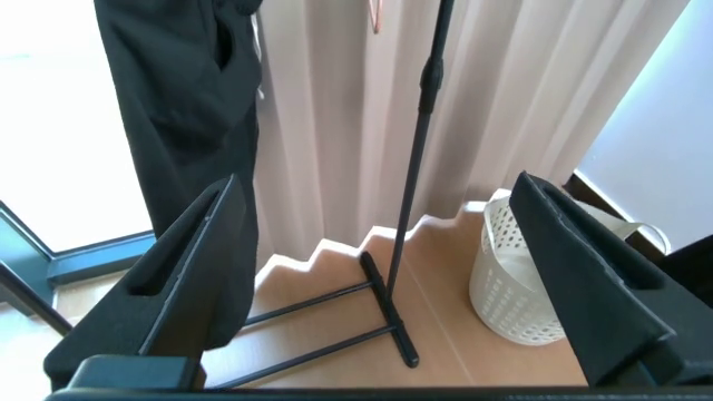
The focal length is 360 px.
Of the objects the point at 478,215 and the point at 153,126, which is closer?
the point at 153,126

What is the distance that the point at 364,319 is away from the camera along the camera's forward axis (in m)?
1.156

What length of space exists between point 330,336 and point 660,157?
123.7 centimetres

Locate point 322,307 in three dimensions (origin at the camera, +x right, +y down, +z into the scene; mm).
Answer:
(-95, 348, 1179)

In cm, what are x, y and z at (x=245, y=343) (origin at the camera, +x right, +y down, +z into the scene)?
(-31.9, 43.1, 109.3)

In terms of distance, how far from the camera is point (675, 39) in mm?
1082

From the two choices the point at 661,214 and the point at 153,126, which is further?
the point at 661,214

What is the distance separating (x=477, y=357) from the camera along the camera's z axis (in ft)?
3.571

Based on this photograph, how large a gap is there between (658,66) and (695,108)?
17.0cm

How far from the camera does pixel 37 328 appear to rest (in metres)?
1.117

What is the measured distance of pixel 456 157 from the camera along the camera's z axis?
117.7cm

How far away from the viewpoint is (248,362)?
1.056m

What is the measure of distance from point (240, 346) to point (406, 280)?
22.55 inches

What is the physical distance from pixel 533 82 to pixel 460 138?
0.250m

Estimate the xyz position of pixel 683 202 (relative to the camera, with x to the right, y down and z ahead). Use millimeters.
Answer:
(1086, 5, 1175)

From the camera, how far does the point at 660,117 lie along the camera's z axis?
117.0cm

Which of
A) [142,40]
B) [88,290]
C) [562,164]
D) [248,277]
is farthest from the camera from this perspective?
[562,164]

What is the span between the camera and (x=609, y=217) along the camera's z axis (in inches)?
41.19

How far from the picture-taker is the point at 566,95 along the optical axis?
1.135 metres

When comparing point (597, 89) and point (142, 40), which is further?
point (597, 89)

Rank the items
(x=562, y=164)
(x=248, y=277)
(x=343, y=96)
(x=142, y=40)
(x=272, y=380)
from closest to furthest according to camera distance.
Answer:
(x=142, y=40), (x=248, y=277), (x=343, y=96), (x=272, y=380), (x=562, y=164)

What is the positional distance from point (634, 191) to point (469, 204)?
579mm

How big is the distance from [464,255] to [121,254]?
119.1 centimetres
